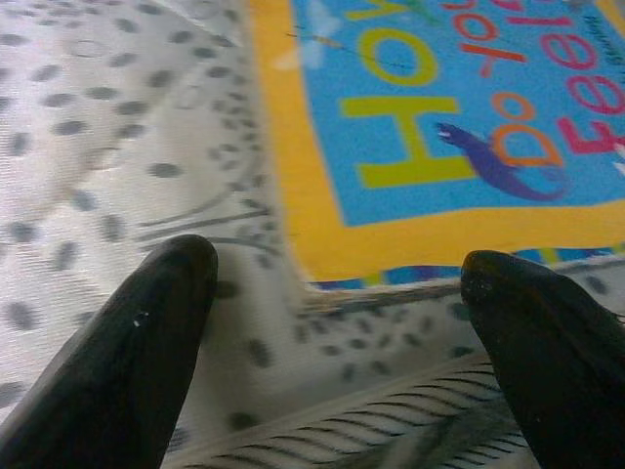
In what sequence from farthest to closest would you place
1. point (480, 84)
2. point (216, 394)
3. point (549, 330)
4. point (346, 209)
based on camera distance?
point (480, 84) > point (346, 209) > point (216, 394) > point (549, 330)

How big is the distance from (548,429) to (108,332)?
0.253 feet

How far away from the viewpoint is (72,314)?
94mm

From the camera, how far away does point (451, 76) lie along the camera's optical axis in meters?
0.14

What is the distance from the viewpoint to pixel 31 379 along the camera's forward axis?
8.7 cm

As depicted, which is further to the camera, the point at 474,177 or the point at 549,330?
the point at 474,177

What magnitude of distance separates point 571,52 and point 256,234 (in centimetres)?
15.6

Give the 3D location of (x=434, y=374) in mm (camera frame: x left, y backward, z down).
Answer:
(-30, -102, 36)

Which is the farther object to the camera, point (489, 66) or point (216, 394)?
point (489, 66)

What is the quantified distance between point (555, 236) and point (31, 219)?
0.15m

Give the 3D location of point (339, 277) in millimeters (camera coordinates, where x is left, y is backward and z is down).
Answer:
(-6, -107, 12)

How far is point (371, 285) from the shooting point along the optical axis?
108mm

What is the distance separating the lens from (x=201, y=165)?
0.12m

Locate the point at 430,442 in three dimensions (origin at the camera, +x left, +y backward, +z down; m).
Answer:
(-0.028, -0.099, 0.052)

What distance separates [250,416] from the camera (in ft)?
0.30

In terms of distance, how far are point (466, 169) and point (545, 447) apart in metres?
0.08

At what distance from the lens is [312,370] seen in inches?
3.80

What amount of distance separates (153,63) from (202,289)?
84mm

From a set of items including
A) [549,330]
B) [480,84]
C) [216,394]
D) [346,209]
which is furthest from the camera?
[480,84]

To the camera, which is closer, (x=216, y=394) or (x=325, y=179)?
(x=216, y=394)

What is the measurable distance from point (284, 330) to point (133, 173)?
62mm

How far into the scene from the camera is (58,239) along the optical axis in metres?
0.10

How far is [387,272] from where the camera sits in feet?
0.36
